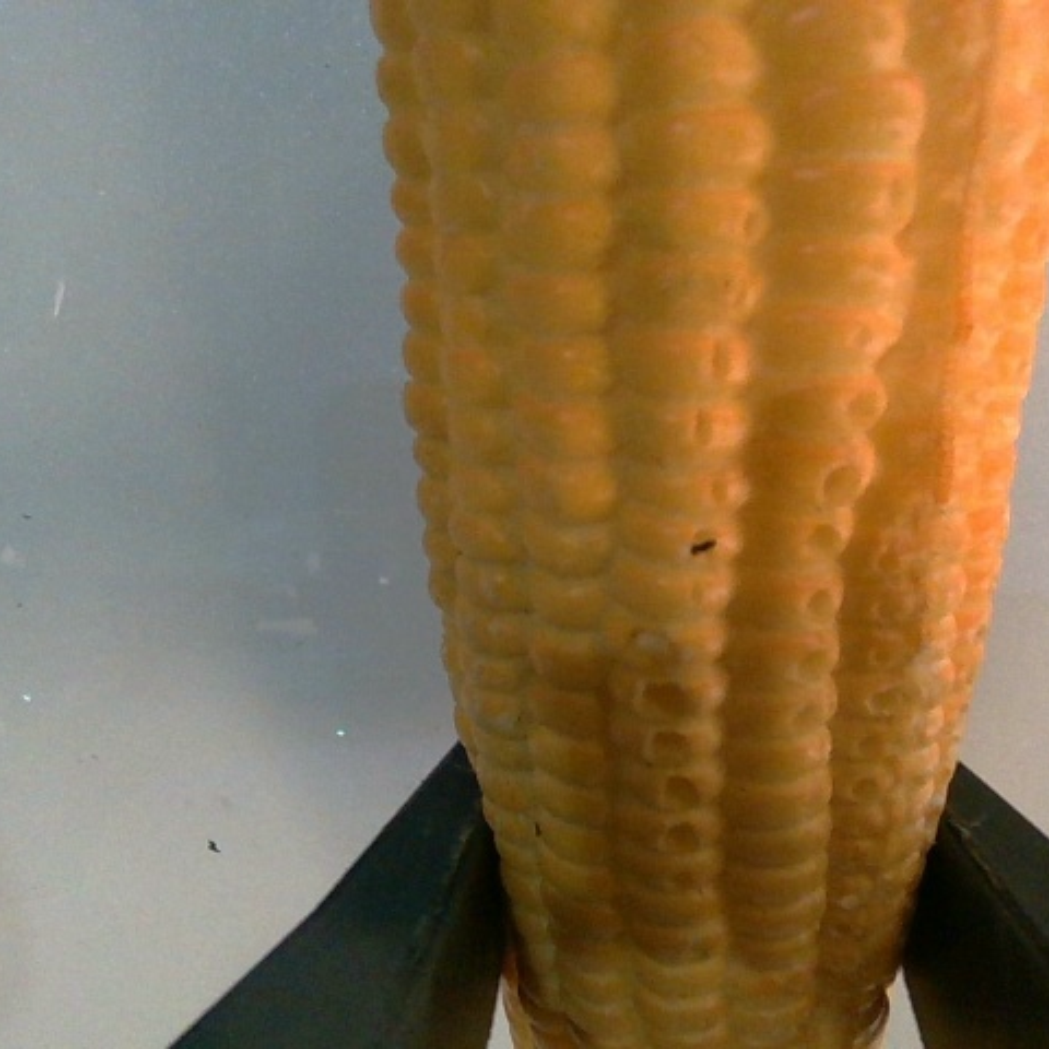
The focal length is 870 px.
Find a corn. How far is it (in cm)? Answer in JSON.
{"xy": [726, 241], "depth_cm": 5.2}
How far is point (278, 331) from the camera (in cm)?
10.2
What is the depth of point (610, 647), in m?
0.061
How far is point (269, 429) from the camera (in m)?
0.106
